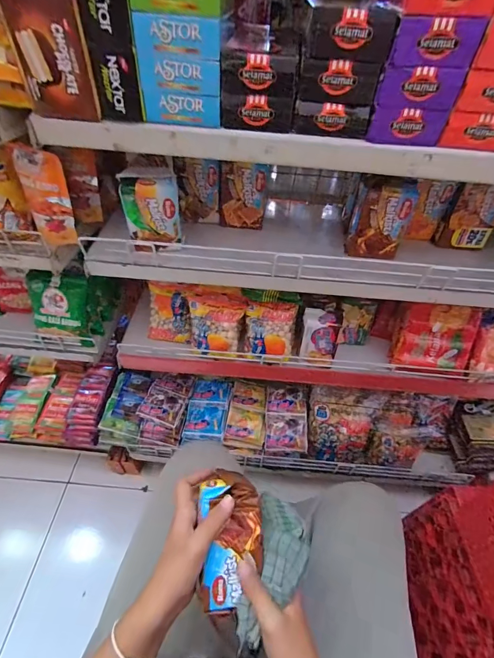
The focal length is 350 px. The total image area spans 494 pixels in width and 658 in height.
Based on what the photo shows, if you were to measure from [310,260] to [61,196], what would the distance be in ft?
1.27

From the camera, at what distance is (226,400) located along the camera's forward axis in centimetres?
88.2

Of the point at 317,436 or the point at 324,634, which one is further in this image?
the point at 317,436

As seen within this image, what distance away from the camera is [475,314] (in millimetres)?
693

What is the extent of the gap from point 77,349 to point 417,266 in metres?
0.67

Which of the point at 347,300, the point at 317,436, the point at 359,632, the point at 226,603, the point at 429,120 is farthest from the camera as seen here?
the point at 317,436

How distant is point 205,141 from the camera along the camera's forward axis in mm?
410

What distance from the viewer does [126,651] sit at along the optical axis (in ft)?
0.99

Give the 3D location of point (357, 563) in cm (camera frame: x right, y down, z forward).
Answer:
(18.3, 39.2, 56.2)

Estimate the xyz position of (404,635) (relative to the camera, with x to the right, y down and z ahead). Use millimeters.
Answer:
(219, 430, 468)

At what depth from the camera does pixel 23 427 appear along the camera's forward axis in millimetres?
843

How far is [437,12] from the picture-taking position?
1.083 feet

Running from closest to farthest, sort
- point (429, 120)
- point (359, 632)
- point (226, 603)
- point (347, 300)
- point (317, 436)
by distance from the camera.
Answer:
point (226, 603), point (429, 120), point (359, 632), point (347, 300), point (317, 436)

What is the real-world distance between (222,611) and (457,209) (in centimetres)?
66.3

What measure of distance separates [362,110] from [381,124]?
0.03 metres

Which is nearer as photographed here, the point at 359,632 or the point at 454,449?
the point at 359,632

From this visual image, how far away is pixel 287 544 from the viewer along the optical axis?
1.156 feet

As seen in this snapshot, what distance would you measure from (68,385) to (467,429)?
3.418ft

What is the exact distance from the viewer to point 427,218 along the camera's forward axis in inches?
24.35

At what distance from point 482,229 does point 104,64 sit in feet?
2.01

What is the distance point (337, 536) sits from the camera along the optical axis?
593 mm

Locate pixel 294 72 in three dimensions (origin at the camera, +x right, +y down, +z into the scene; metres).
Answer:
(0.049, -0.266, 0.373)

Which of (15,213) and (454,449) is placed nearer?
(15,213)
